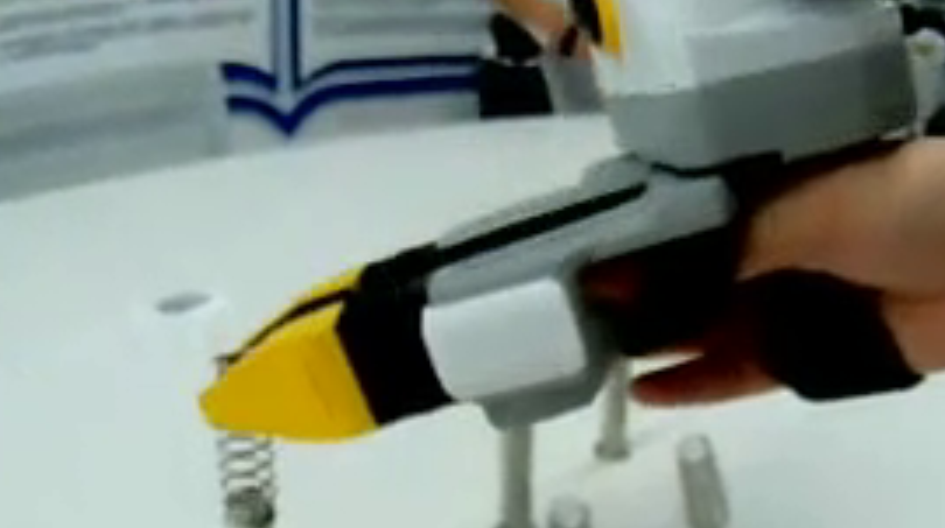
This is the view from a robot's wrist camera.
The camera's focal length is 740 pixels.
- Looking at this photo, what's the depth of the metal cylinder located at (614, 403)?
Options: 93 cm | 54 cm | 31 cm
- 31 cm
